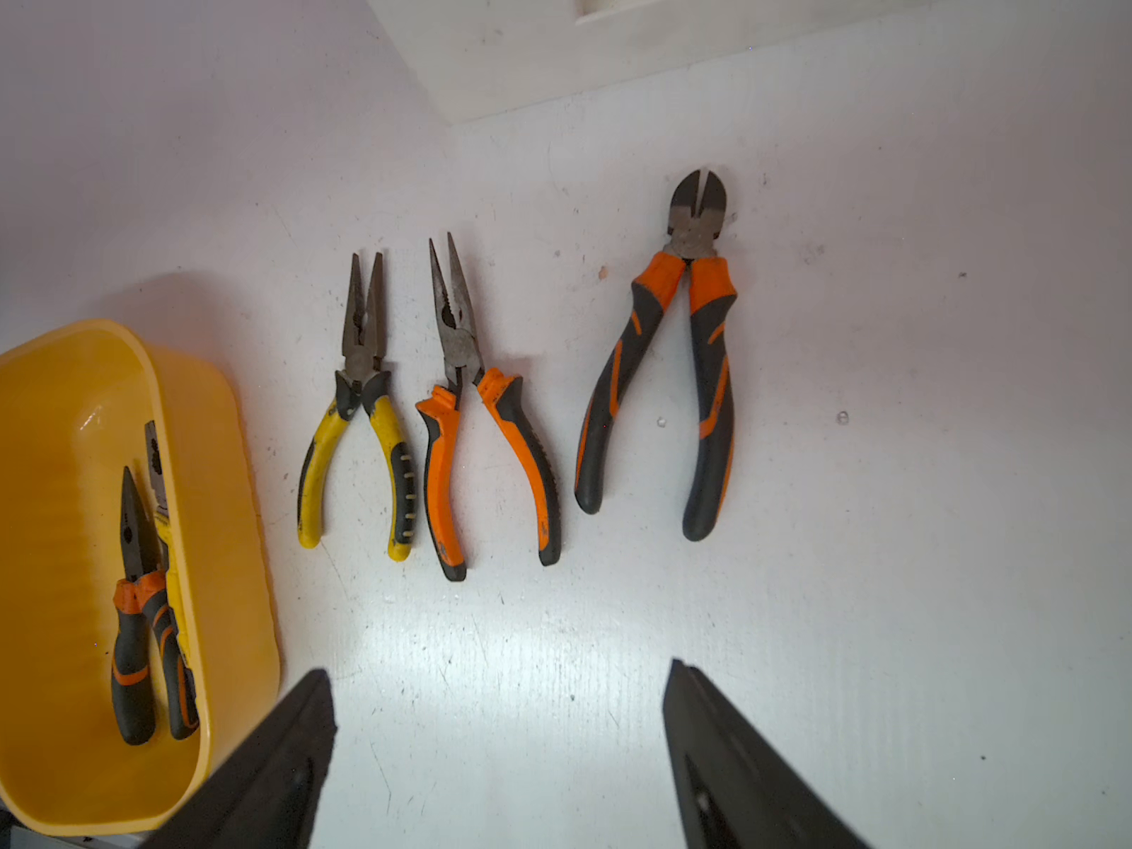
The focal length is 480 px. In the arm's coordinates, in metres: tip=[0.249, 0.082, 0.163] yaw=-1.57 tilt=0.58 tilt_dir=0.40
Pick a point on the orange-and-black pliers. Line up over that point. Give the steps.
Orange-and-black pliers: at (697, 222)
Where the gripper would land: (591, 550)
Error right in the picture ~ 0.052 m
Error up in the picture ~ 0.147 m
Picture right, in the arm's axes = (cos(yaw), sin(yaw)) = (cos(-1.57), sin(-1.57)) = (0.001, -1.000)
Picture up, in the arm's axes = (-sin(yaw), cos(yaw)) = (1.000, 0.001)
Move = error right * picture right + error up * picture up = 0.052 * (0.001, -1.000) + 0.147 * (1.000, 0.001) = (0.147, -0.052) m
New position = tip + move = (0.249, 0.082) + (0.147, -0.052) = (0.396, 0.030) m
Length of the move = sqrt(0.147**2 + (-0.052)**2) = 0.156 m
Lined up to begin with (within 0.02 m)? 0.156 >= 0.02, so no
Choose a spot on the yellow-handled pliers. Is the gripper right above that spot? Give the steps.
Yellow-handled pliers: at (362, 384)
Where the gripper would land: (591, 550)
Error right in the picture ~ -0.126 m
Error up in the picture ~ 0.082 m
Picture right, in the arm's axes = (cos(yaw), sin(yaw)) = (cos(-1.57), sin(-1.57)) = (0.001, -1.000)
Picture up, in the arm's axes = (-sin(yaw), cos(yaw)) = (1.000, 0.001)
Move = error right * picture right + error up * picture up = -0.126 * (0.001, -1.000) + 0.082 * (1.000, 0.001) = (0.082, 0.126) m
New position = tip + move = (0.249, 0.082) + (0.082, 0.126) = (0.331, 0.208) m
Length of the move = sqrt(0.082**2 + 0.126**2) = 0.150 m
Lined up (within 0.02 m)? 0.150 >= 0.02, so no
